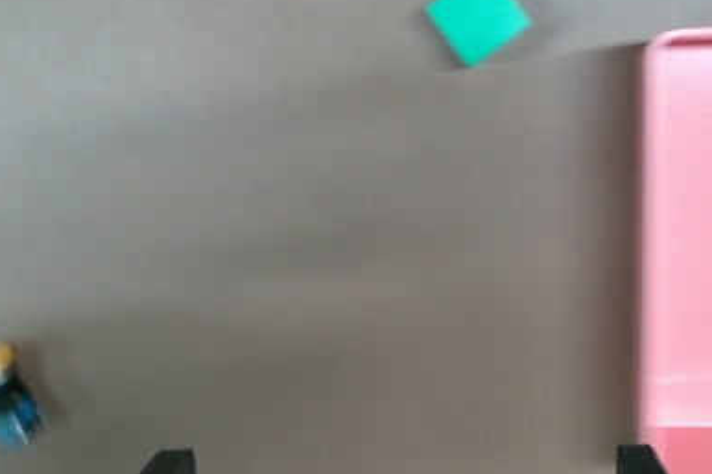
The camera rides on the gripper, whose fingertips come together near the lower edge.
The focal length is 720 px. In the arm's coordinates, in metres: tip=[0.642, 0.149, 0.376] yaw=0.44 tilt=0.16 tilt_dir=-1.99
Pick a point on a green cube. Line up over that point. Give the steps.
Green cube: pixel (480, 17)
Going straight down, the gripper lands at: (497, 164)
Gap right in the picture ≈ -0.008 m
Gap up in the picture ≈ 0.105 m
Picture right, in the arm's axes = (cos(yaw), sin(yaw)) = (cos(0.44), sin(0.44)) = (0.905, 0.426)
Picture up, in the arm's axes = (-sin(yaw), cos(yaw)) = (-0.426, 0.905)
Move = gap right × picture right + gap up × picture up = -0.008 × (0.905, 0.426) + 0.105 × (-0.426, 0.905) = (-0.052, 0.092) m
Goal = tip + move = (0.642, 0.149) + (-0.052, 0.092) = (0.590, 0.241) m
Length of the move = √((-0.052)² + 0.092²) = 0.106 m
Lined up to begin with (within 0.02 m)? 0.106 ≥ 0.02, so no
